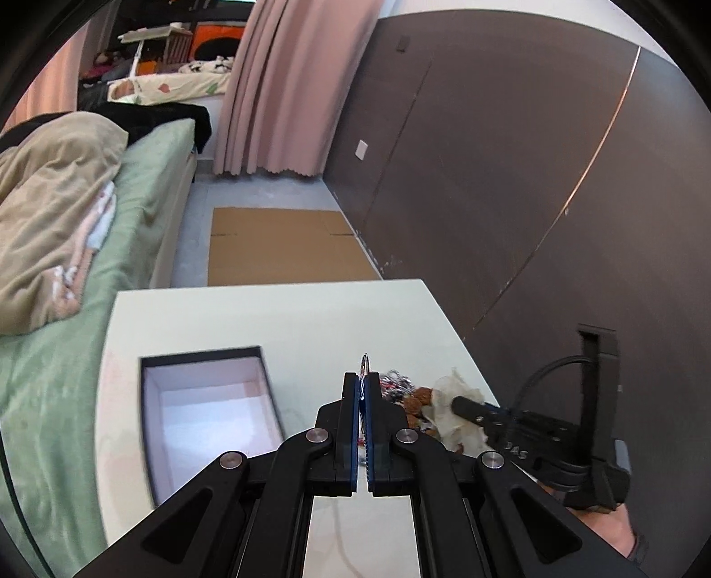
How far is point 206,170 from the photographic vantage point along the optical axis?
4.485ft

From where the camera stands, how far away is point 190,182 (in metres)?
1.081

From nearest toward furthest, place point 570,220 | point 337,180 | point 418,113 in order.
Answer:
point 570,220
point 418,113
point 337,180

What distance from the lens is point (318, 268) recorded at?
1.091 meters

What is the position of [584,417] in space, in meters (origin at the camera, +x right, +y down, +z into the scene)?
(0.143, 0.077, 0.114)

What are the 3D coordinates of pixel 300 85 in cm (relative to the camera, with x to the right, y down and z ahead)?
(-30.1, -111.2, 119.1)

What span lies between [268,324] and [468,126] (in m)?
0.812

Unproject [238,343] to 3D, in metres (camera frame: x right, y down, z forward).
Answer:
(-0.120, 0.055, 0.263)

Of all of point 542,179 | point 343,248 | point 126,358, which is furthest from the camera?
point 343,248

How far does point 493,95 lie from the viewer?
593mm

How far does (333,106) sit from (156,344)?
1566 millimetres

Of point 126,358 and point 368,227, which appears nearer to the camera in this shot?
point 126,358

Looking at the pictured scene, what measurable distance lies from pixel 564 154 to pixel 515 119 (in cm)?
18.3

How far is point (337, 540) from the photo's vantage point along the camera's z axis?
5.98 inches

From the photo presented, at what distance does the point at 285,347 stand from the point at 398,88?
1.210 metres

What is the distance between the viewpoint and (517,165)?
0.576 meters

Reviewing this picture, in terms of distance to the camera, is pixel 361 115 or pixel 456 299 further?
pixel 361 115

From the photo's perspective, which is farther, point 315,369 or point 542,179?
point 542,179

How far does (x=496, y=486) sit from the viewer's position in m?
0.050

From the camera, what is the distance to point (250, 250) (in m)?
1.053

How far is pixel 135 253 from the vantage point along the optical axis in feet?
1.173

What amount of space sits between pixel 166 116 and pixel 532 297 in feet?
4.589

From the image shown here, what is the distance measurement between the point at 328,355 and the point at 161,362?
0.558 ft
